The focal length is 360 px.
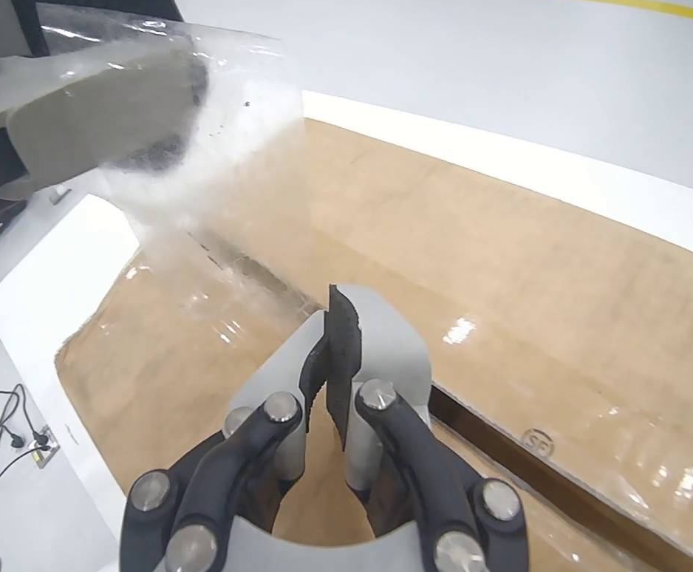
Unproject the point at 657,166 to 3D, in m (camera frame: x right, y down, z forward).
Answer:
(0.937, -0.363, 1.053)

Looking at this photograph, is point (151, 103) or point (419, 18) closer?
point (151, 103)

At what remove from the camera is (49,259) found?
53.7 centimetres

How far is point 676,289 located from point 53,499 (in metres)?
1.44

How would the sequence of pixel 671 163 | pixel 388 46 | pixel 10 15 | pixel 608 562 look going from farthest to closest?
pixel 388 46 > pixel 671 163 > pixel 608 562 > pixel 10 15

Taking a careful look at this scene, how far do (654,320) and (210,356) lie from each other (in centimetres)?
19.7

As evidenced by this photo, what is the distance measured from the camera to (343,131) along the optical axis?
0.25m

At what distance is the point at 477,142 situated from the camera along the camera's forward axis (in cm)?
43.2

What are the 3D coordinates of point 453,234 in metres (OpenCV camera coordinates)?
(0.053, -0.026, 0.181)

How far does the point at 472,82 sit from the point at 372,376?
5.384ft

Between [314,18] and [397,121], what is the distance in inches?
77.24

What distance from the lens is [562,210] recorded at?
0.571ft

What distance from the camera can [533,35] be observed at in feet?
4.89

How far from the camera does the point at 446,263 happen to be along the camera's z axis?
172 millimetres

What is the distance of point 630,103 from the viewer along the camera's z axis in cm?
119.4

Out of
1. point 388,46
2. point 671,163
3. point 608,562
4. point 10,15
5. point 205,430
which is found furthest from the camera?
point 388,46

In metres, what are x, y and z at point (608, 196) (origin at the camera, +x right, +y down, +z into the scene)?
(0.261, -0.089, 0.353)

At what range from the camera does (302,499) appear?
130mm

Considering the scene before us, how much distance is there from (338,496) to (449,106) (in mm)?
1516

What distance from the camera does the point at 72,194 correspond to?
66.83 inches

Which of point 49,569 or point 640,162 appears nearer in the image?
point 49,569

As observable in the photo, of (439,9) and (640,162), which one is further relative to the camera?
(439,9)

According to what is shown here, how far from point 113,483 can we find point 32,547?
1041mm
